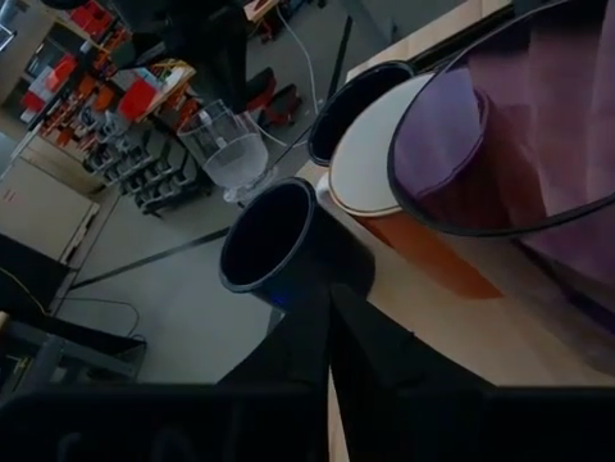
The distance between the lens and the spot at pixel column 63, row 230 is 4.74 m.
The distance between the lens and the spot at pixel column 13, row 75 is 4.40 m.
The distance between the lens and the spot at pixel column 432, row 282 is 0.30 m.
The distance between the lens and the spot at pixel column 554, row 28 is 0.16 m.
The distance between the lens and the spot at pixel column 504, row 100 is 0.18 m.
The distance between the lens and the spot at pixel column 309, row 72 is 3.22 m.
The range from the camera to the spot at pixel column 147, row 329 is 2.84 m.
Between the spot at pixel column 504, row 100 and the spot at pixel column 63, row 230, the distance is 5.42 m.
